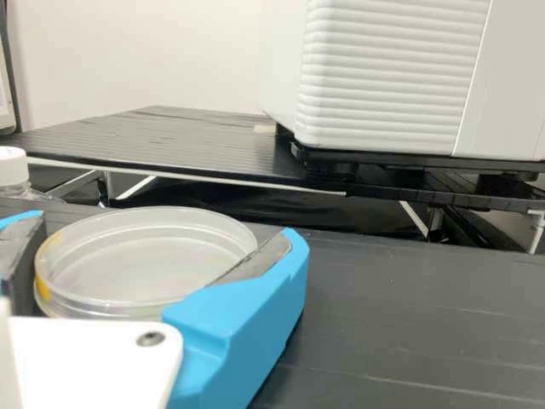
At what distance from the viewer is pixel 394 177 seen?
38.9 cm

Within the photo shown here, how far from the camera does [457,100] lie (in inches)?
11.31

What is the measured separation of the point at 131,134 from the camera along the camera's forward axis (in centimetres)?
50.6

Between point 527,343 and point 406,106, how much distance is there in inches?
7.41

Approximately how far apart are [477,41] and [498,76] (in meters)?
0.03

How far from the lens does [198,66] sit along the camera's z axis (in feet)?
2.91

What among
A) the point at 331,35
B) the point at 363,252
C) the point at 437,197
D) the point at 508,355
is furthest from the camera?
the point at 437,197

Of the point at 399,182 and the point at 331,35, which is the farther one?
the point at 399,182

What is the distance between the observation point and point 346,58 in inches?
10.72

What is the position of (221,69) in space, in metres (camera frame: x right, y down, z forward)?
(-0.116, -0.310, 0.886)

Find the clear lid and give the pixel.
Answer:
[153, 243]

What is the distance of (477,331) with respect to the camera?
154mm

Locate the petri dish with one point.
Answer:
(140, 256)

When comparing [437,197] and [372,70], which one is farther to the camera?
[437,197]

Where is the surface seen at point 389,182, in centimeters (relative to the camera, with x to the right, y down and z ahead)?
(11.4, -2.1, 37.4)

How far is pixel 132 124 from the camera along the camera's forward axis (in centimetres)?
57.5

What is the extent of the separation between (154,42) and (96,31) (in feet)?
0.45

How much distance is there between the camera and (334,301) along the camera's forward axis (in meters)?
0.17

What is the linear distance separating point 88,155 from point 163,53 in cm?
58.0
